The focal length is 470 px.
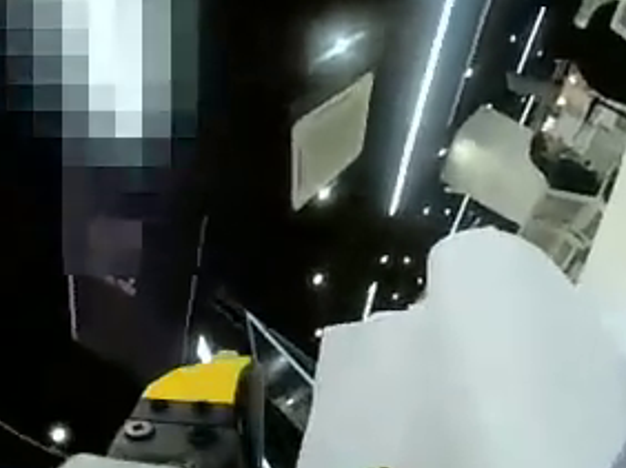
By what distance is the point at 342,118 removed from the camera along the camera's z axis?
3498 mm

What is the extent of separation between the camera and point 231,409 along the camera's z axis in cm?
9.5

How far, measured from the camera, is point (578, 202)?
2.636 m

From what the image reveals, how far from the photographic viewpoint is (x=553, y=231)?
311.5 cm

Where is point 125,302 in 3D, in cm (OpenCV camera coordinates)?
(-38.9, 14.8, 89.9)

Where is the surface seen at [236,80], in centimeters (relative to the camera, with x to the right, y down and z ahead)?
(-50.3, -91.1, 276.1)

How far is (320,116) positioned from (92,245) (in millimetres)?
2593

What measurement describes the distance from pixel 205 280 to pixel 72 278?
1.303 feet

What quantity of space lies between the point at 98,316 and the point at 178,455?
1007 millimetres

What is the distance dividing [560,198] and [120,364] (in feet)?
8.868

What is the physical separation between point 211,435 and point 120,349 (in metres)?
1.007

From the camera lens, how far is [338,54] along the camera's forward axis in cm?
323.5

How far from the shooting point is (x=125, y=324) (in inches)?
36.56

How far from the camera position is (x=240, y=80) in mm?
2788

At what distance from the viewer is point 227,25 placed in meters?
2.458

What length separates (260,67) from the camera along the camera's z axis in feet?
9.268

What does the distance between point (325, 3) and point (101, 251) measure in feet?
8.361

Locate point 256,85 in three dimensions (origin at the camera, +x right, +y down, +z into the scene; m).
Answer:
(-0.391, -0.927, 2.893)
